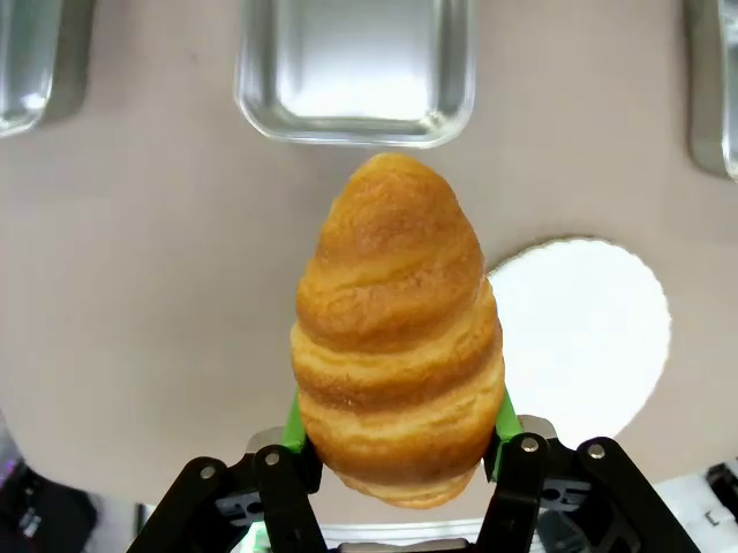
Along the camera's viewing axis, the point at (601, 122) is 26 cm out.
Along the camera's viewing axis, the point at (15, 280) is 28 cm out.
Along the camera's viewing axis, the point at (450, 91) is 24 cm out.
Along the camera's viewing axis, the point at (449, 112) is 25 cm out.
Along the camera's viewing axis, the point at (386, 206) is 9 cm out.
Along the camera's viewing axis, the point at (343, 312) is 10 cm out.
